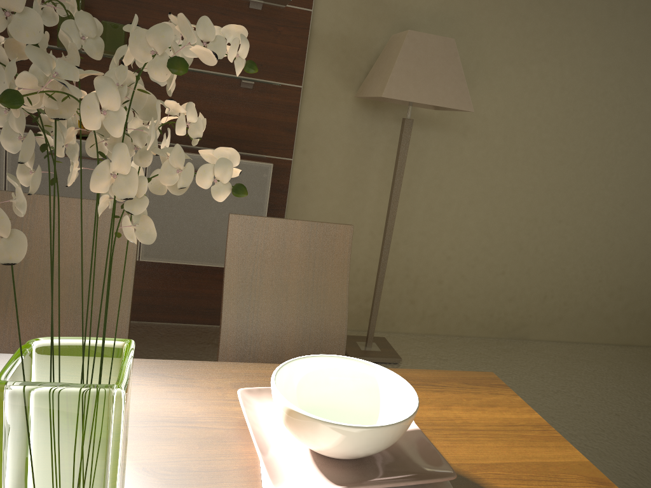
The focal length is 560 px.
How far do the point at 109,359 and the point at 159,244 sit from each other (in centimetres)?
233

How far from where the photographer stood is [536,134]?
3573mm

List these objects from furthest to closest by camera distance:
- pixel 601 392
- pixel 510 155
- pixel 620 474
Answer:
pixel 510 155, pixel 601 392, pixel 620 474

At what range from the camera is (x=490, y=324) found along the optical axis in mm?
3848

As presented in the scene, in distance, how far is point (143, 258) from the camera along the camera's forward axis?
2842 millimetres

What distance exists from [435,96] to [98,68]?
1727 millimetres

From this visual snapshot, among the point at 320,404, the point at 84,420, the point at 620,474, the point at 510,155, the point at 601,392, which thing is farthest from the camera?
the point at 510,155

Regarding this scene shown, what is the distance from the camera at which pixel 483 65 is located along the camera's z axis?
11.1 feet

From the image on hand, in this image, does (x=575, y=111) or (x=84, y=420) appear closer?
(x=84, y=420)

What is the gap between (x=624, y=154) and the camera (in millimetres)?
3748

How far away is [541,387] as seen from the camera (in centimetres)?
321

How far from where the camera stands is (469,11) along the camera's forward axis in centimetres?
328

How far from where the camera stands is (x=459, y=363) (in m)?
3.36

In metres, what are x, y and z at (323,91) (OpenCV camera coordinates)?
(-0.01, -0.87, 3.21)

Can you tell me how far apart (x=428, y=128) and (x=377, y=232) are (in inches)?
27.6

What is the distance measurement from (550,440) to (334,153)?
8.12ft

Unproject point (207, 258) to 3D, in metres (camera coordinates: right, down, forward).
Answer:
(-0.61, 0.07, 2.91)

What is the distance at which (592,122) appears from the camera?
3638 millimetres

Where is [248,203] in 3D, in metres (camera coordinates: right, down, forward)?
(-0.40, -0.21, 2.89)

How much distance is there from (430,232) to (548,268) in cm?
92

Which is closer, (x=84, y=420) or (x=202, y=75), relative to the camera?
(x=84, y=420)

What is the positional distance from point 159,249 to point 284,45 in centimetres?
129

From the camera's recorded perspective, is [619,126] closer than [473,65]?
No
